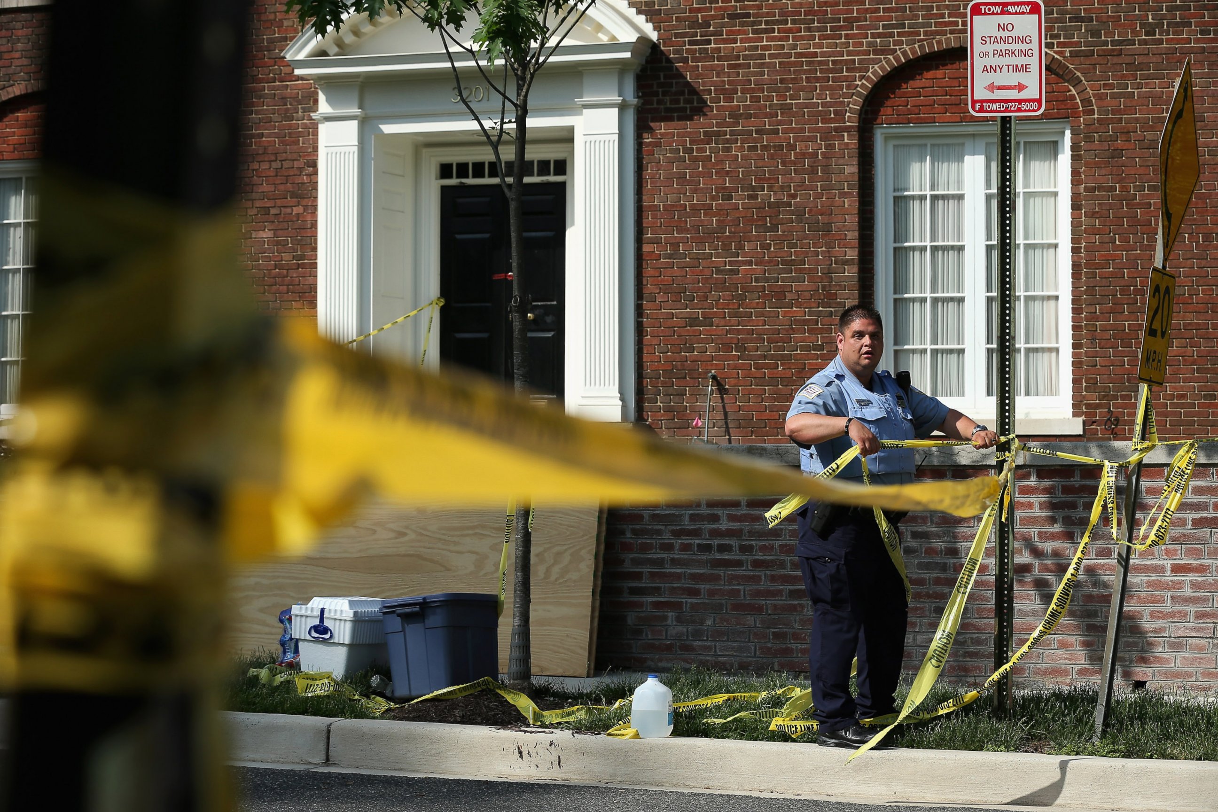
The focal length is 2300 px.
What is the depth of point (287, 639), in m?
15.03
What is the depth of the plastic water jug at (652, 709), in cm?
1147.7
